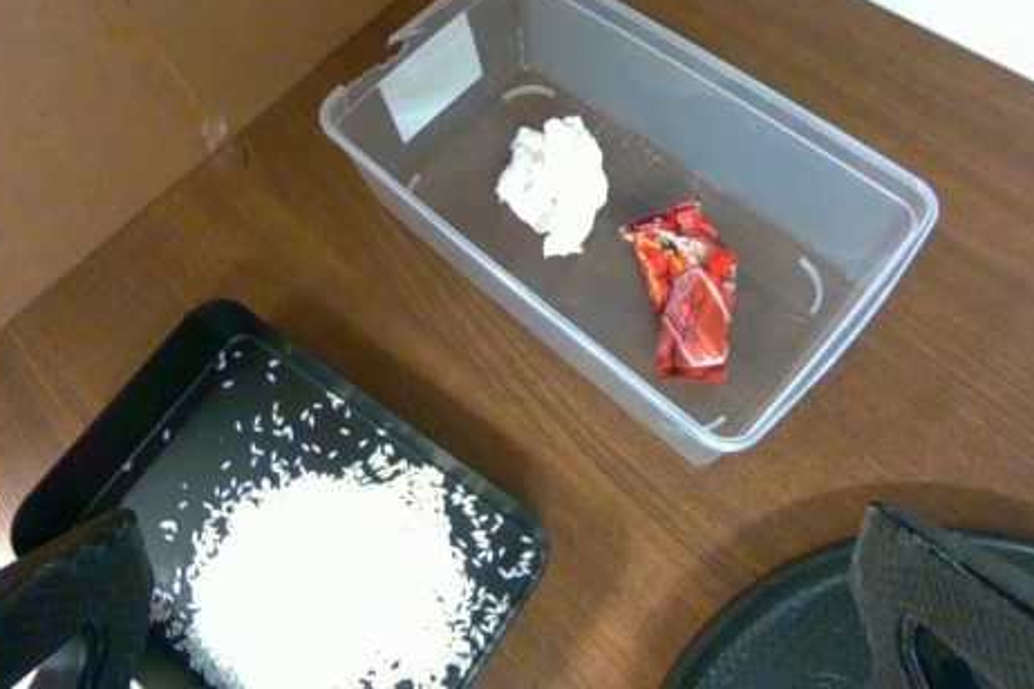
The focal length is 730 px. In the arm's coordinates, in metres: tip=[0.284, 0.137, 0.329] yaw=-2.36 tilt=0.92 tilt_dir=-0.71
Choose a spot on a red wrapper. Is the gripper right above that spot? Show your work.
Red wrapper: at (688, 262)
Spot straight below the gripper: (571, 624)
Error right in the picture: about 0.077 m
Error up in the picture: about 0.198 m
Picture right, in the arm's axes = (cos(yaw), sin(yaw)) = (cos(-2.36), sin(-2.36)) = (-0.710, -0.704)
Picture up, in the arm's axes = (-sin(yaw), cos(yaw)) = (0.704, -0.710)
Move = error right * picture right + error up * picture up = 0.077 * (-0.710, -0.704) + 0.198 * (0.704, -0.710) = (0.085, -0.195) m
Target = tip + move = (0.284, 0.137) + (0.085, -0.195) = (0.369, -0.058) m
Distance to move = sqrt(0.085^2 + (-0.195)^2) = 0.213 m
Lined up (within 0.02 m)? 0.213 >= 0.02, so no
